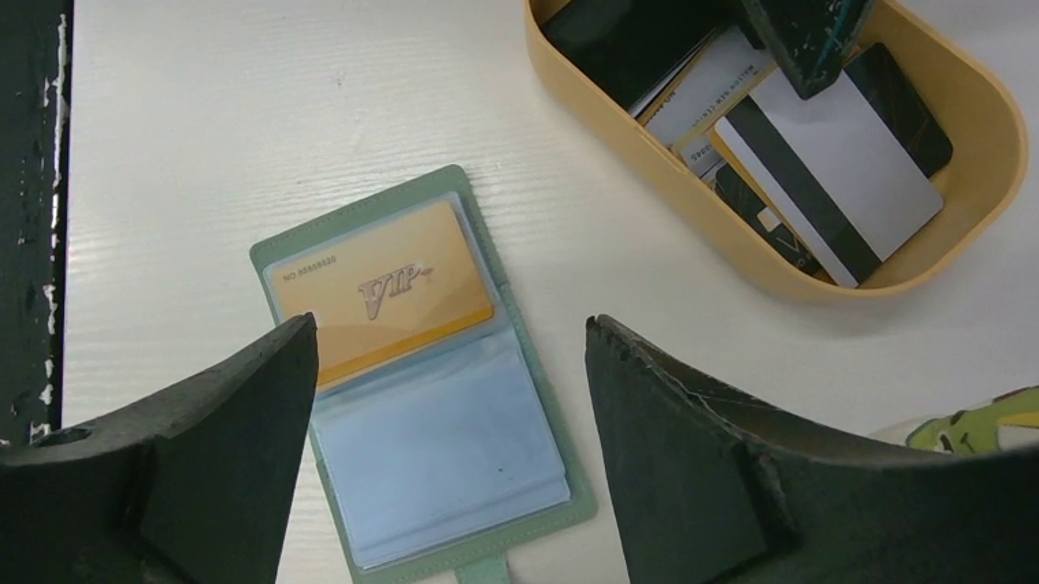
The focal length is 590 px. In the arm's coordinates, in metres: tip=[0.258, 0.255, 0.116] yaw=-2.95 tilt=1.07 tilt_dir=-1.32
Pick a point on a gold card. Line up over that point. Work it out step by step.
Gold card: at (392, 287)
Spot straight below the gripper: (476, 341)
Offset right in the picture ≈ -0.035 m
Offset up in the picture ≈ 0.023 m
Picture right, in the arm's axes = (cos(yaw), sin(yaw)) = (cos(-2.95), sin(-2.95)) = (-0.982, -0.190)
Picture up, in the arm's axes = (-sin(yaw), cos(yaw)) = (0.190, -0.982)
Move = offset right * picture right + offset up * picture up = -0.035 * (-0.982, -0.190) + 0.023 * (0.190, -0.982) = (0.039, -0.016) m
Target = tip + move = (0.258, 0.255) + (0.039, -0.016) = (0.297, 0.239) m
Distance to move = sqrt(0.039^2 + (-0.016)^2) = 0.042 m
Lined up before moving (within 0.02 m)? 0.042 >= 0.02, so no
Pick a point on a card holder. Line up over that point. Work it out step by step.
Card holder: at (448, 462)
Spot straight below the gripper: (476, 341)
Offset right in the picture ≈ -0.011 m
Offset up in the picture ≈ -0.049 m
Picture right, in the arm's axes = (cos(yaw), sin(yaw)) = (cos(-2.95), sin(-2.95)) = (-0.982, -0.190)
Picture up, in the arm's axes = (-sin(yaw), cos(yaw)) = (0.190, -0.982)
Move = offset right * picture right + offset up * picture up = -0.011 * (-0.982, -0.190) + (-0.049) * (0.190, -0.982) = (0.001, 0.050) m
Target = tip + move = (0.258, 0.255) + (0.001, 0.050) = (0.259, 0.305) m
Distance to move = sqrt(0.001^2 + 0.050^2) = 0.050 m
Lined up before moving (within 0.02 m)? 0.050 >= 0.02, so no
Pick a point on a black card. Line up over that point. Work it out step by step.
Black card: at (645, 11)
Spot straight below the gripper: (476, 341)
Offset right in the picture ≈ 0.074 m
Offset up in the picture ≈ 0.139 m
Picture right, in the arm's axes = (cos(yaw), sin(yaw)) = (cos(-2.95), sin(-2.95)) = (-0.982, -0.190)
Picture up, in the arm's axes = (-sin(yaw), cos(yaw)) = (0.190, -0.982)
Move = offset right * picture right + offset up * picture up = 0.074 * (-0.982, -0.190) + 0.139 * (0.190, -0.982) = (-0.046, -0.151) m
Target = tip + move = (0.258, 0.255) + (-0.046, -0.151) = (0.212, 0.104) m
Distance to move = sqrt((-0.046)^2 + (-0.151)^2) = 0.158 m
Lined up before moving (within 0.02 m)? 0.158 >= 0.02, so no
